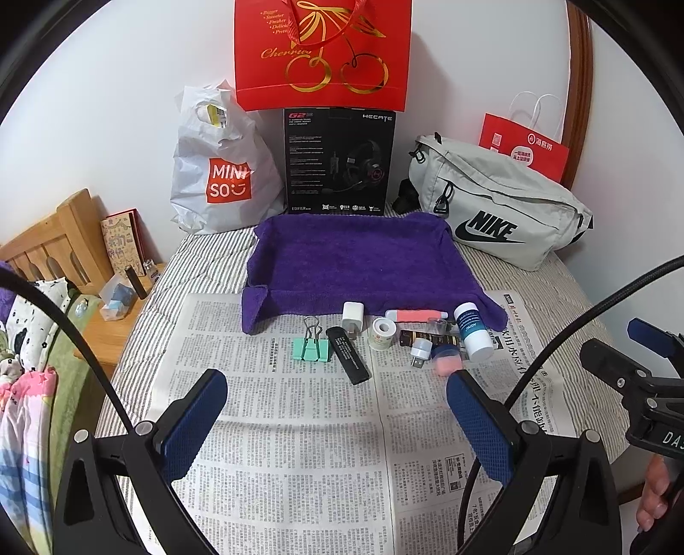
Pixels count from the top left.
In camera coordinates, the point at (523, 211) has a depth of 38.7 centimeters.
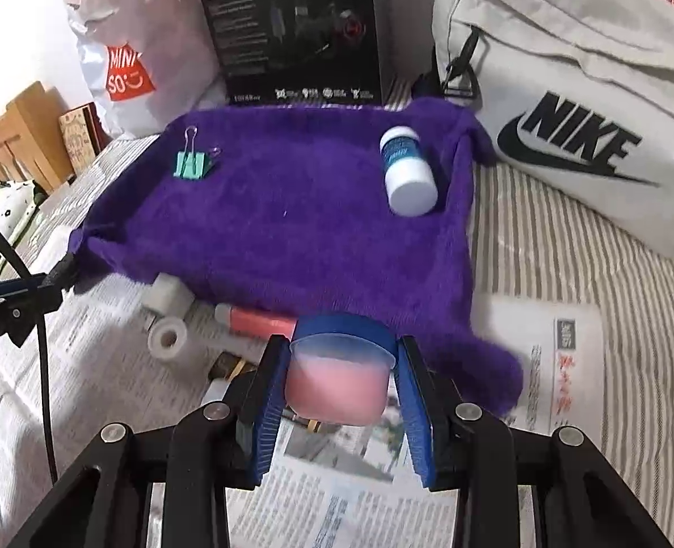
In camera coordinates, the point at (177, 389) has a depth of 20.2 centimeters.
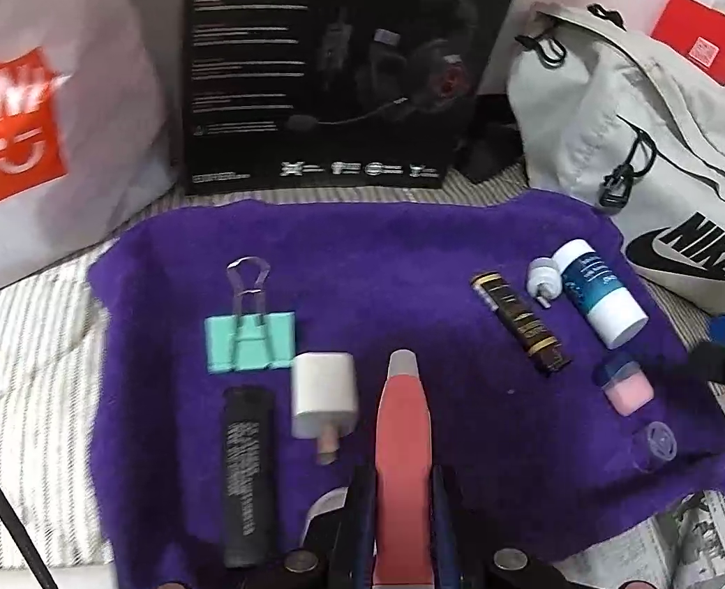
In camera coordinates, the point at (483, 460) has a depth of 18.9 centimeters.
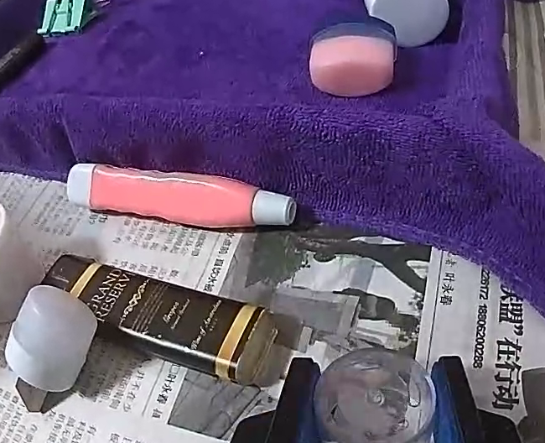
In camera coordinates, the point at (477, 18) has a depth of 17.6 centimeters.
